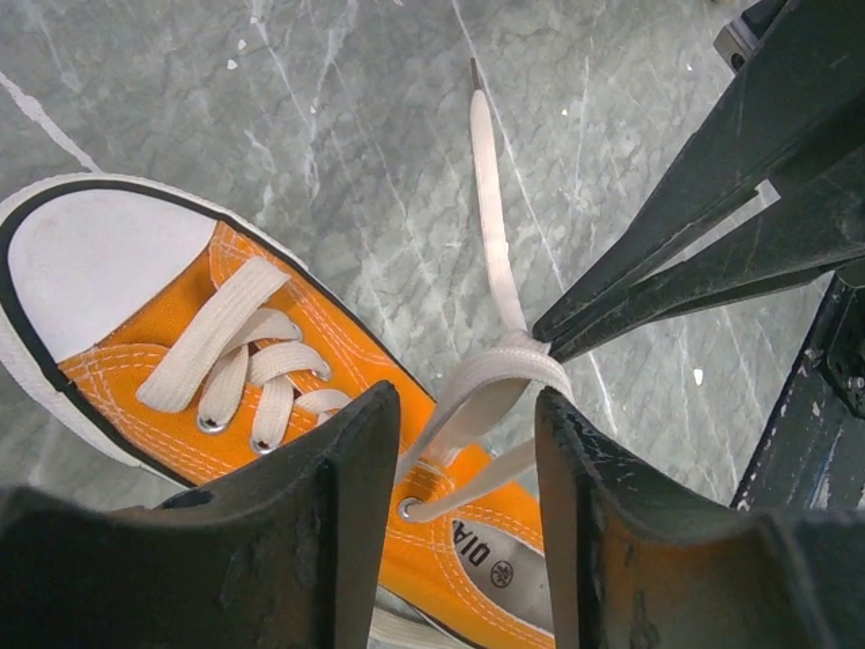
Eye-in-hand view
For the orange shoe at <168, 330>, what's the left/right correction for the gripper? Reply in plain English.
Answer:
The sideways correction needed to align the end effector with the orange shoe at <168, 330> is 0.090 m to the left.
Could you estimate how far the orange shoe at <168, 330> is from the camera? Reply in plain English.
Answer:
In this image, the depth of the orange shoe at <168, 330> is roughly 0.173 m.
